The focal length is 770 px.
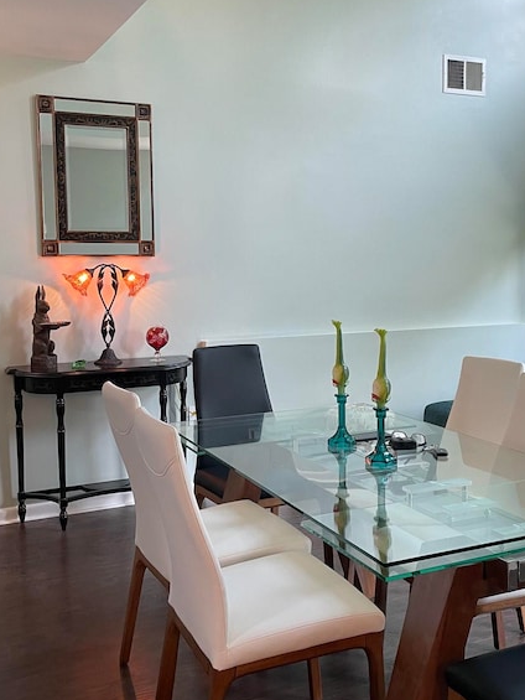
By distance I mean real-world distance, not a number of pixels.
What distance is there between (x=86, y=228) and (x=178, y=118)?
87cm

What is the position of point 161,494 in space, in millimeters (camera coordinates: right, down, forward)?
(-259, 372, 1989)

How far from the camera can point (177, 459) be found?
185cm

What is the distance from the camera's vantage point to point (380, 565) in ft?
5.47

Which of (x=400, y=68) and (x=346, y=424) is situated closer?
(x=346, y=424)

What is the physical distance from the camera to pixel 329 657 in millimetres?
2741

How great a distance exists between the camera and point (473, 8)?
5.31 meters

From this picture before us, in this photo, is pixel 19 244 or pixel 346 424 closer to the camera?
pixel 346 424

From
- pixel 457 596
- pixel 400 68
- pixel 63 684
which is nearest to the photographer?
pixel 457 596

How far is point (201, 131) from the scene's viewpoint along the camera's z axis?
4.55 meters

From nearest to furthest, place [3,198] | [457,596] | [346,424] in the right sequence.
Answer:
[457,596] < [346,424] < [3,198]

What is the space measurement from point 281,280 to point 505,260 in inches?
73.0

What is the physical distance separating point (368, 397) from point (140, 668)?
283 cm

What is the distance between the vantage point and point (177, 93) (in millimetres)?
4471

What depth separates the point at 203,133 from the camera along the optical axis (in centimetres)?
456

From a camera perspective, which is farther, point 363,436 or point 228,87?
point 228,87

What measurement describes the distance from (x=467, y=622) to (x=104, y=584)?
196cm

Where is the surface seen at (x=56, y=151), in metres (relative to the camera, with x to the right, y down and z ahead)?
(-1.12, -1.08, 4.19)

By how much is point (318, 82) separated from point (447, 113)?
3.38ft

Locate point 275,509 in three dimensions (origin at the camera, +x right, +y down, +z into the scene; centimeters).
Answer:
(6, 73, 350)

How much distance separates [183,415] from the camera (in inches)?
171

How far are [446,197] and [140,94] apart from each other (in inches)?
88.4

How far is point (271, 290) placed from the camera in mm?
4821
